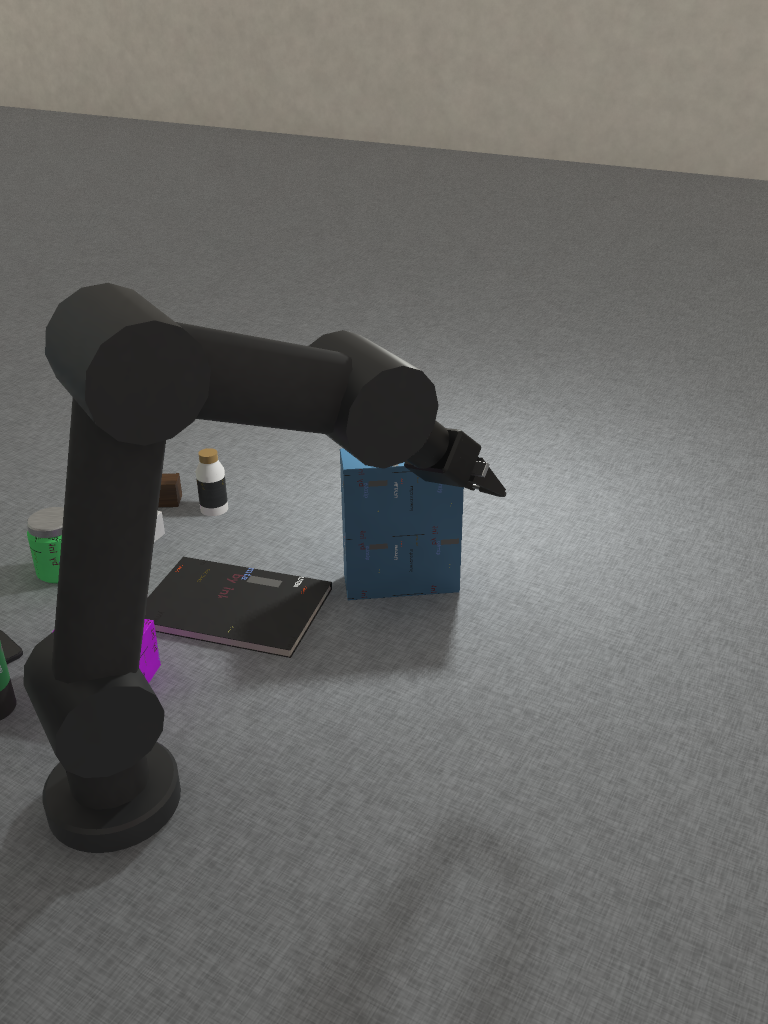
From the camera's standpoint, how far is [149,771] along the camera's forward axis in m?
1.044

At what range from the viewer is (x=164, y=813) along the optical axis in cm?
101.3

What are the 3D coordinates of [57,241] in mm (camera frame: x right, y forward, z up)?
(-1023, 3010, 847)

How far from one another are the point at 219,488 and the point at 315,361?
675 millimetres

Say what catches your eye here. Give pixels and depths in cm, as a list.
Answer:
- box (398, 532): 131.8 cm
- book (236, 606): 133.6 cm

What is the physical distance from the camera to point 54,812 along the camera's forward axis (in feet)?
3.267

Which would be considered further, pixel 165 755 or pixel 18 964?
pixel 165 755

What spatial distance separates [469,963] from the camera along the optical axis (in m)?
0.884

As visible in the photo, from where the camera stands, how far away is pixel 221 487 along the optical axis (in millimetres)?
1554

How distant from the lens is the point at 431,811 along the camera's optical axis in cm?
103.7

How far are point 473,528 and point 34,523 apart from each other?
662 millimetres

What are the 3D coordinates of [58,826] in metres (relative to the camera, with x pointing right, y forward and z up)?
(-0.334, 0.987, -0.323)

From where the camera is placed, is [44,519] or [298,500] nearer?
[44,519]

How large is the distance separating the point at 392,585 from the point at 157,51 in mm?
4334

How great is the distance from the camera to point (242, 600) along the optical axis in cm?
134.8

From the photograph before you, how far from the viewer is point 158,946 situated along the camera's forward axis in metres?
0.901

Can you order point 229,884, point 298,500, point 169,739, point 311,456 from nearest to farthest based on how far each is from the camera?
point 229,884 < point 169,739 < point 298,500 < point 311,456

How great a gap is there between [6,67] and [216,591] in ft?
16.679
